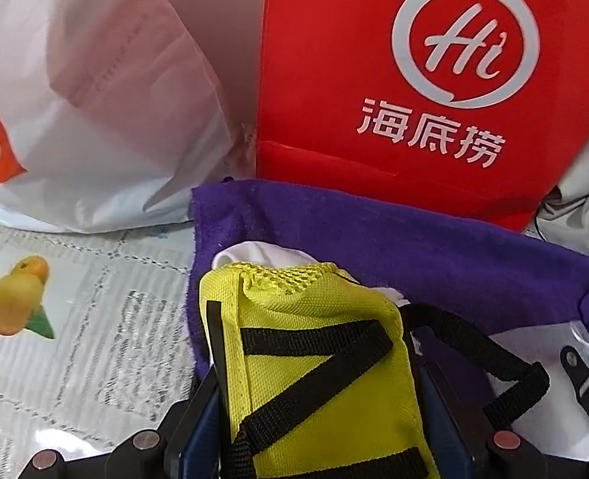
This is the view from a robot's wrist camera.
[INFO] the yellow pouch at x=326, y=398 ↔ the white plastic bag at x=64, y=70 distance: 16.5 cm
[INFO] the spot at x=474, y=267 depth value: 25.5 cm
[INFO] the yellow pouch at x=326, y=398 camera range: 9.6 cm
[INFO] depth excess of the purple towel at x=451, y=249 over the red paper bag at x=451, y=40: 8.6 cm
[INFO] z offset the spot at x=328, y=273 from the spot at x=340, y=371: 2.1 cm
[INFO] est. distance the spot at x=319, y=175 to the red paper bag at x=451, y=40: 13.1 cm
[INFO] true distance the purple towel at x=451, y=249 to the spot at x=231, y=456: 22.0 cm
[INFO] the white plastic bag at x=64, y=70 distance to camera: 12.4 cm
